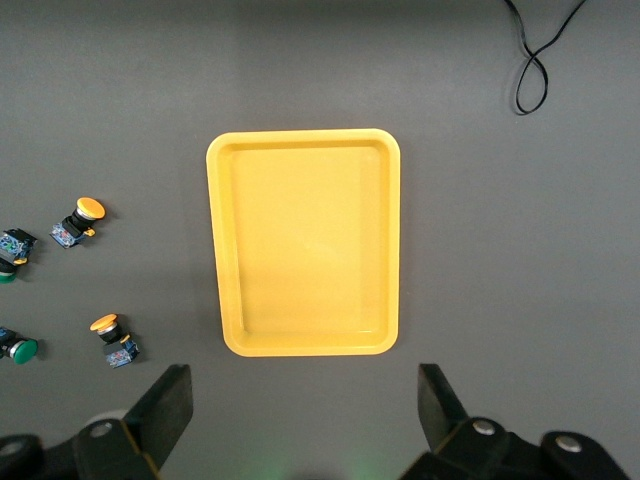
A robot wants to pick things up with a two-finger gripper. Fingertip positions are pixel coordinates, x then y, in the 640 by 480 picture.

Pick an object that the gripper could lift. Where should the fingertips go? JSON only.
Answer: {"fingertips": [[59, 205], [105, 239]]}

